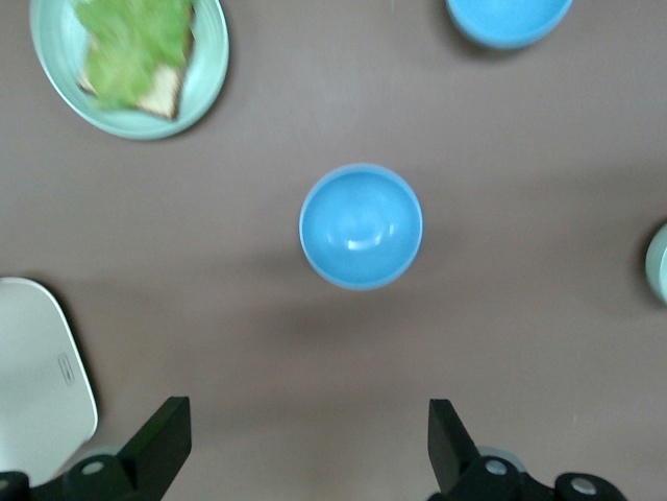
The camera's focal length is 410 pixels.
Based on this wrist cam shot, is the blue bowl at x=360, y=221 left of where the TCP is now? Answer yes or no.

no

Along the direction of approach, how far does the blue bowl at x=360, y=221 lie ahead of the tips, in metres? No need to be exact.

~0.32 m

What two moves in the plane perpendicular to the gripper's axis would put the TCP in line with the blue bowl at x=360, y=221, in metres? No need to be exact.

right by 0.04 m / up by 0.07 m

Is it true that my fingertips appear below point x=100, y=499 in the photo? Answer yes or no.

no

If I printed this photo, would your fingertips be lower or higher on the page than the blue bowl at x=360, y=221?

lower

